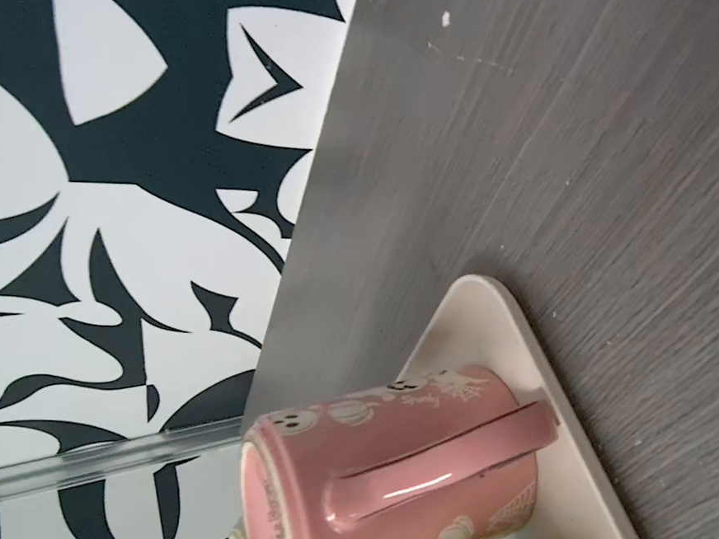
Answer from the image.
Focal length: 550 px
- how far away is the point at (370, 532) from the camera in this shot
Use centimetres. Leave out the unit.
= 21.6
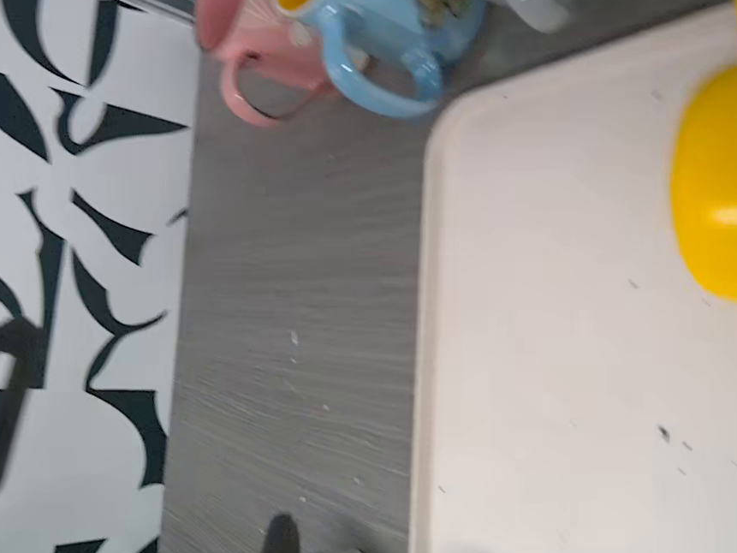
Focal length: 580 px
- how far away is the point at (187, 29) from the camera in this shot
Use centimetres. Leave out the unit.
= 73.8
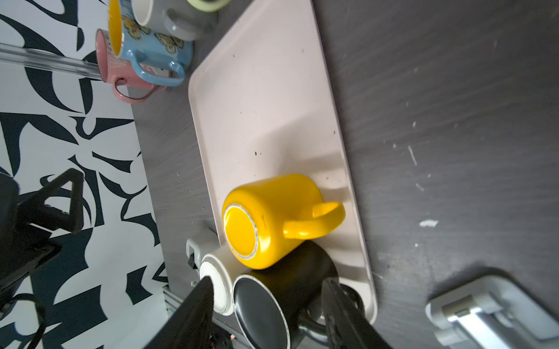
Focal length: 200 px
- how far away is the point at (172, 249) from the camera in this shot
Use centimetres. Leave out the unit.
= 59.0
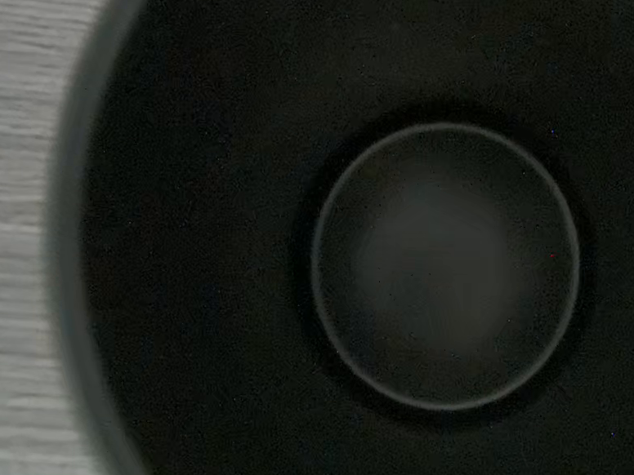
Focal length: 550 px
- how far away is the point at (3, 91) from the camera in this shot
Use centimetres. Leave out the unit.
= 16.3
